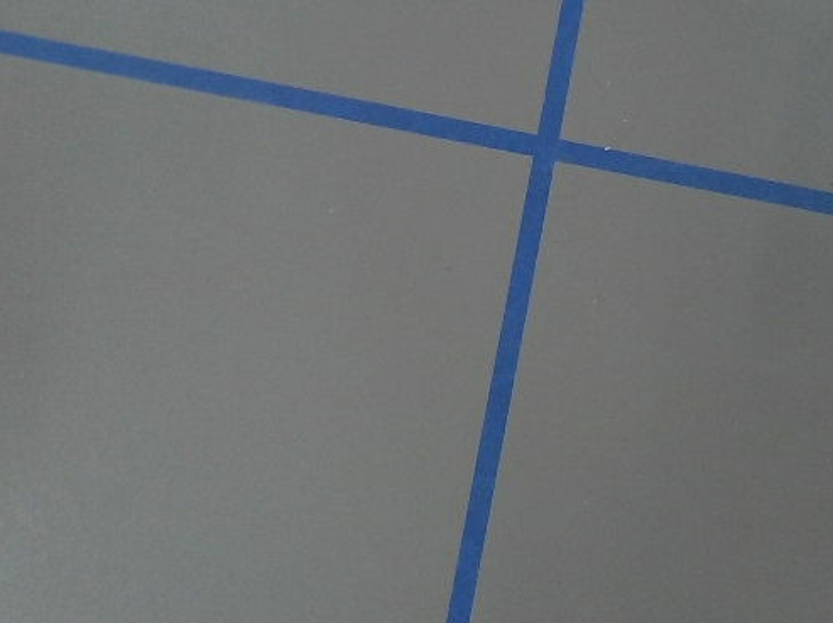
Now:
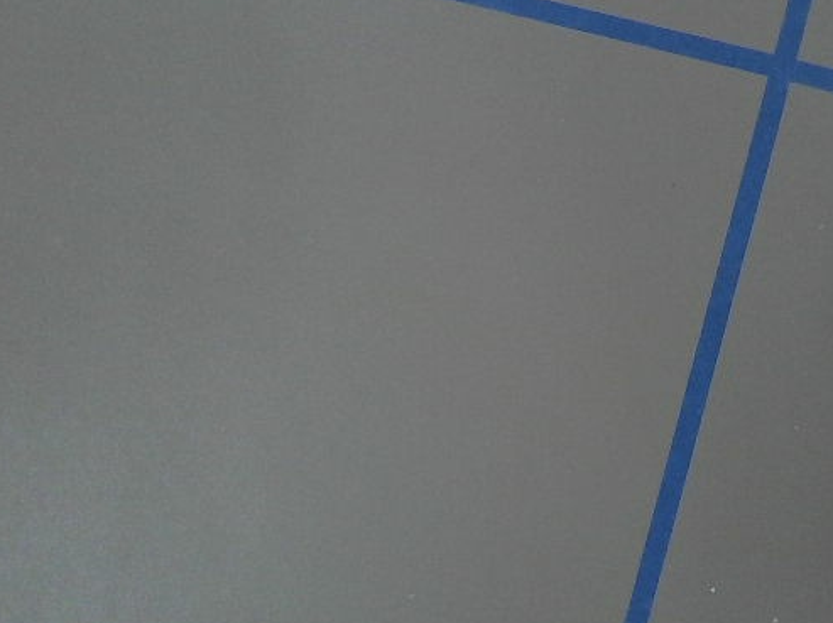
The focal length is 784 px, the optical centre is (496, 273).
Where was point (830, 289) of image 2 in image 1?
[608, 357]
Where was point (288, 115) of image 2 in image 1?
[51, 217]
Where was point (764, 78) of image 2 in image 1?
[530, 158]
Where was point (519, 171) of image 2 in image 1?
[296, 261]
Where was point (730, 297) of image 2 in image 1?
[513, 372]
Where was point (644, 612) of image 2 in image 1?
out of view
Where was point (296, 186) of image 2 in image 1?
[63, 289]
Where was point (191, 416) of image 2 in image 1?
out of view
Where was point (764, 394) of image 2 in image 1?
[553, 465]
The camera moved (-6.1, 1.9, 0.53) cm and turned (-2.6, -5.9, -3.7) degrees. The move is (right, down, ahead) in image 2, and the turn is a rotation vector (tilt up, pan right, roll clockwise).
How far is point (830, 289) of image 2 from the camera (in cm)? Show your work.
In image 1: (608, 357)
Lens distortion: small
Without the rotation = (608, 357) rotated by (2.6, 5.9, 3.7) degrees = (687, 332)
Shift in x = 687 - 830 = -143 px
Pixels from centre = 687 - 496 = 191 px
Depth = (focal length * move right - pixels from centre * move ahead) / shift = (784 * (-6.1) - 191 * 0.53) / (-143) = (-4782.4 - 101.23) / (-143) = -4883.63 / (-143) = 34.2 cm
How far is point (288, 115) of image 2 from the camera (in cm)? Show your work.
In image 1: (51, 217)
Lens distortion: small
Without the rotation = (51, 217) rotated by (2.6, 5.9, 3.7) degrees = (156, 160)
Shift in x = 156 - 288 = -132 px
Pixels from centre = 156 - 496 = -340 px
Depth = (focal length * move right - pixels from centre * move ahead) / shift = (784 * (-6.1) - (-340) * 0.53) / (-132) = (-4782.4 - (-180.2)) / (-132) = -4602.2 / (-132) = 34.9 cm
